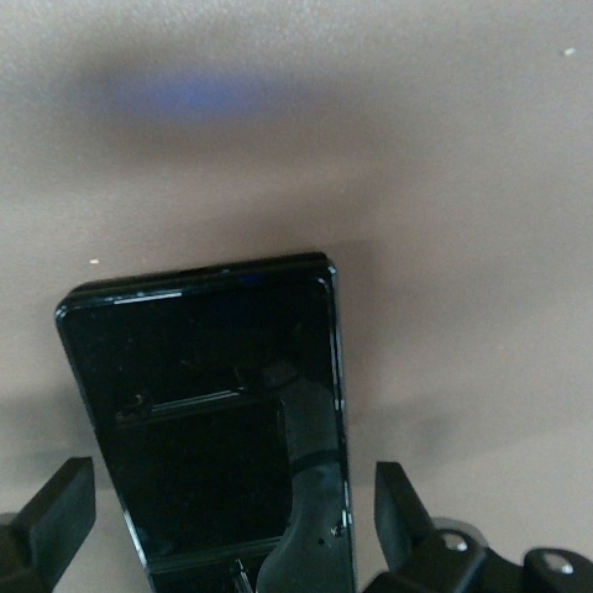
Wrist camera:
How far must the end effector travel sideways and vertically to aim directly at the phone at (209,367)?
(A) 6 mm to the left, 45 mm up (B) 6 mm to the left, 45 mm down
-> (A) 6 mm to the left, 45 mm up
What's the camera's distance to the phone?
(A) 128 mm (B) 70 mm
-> (A) 128 mm
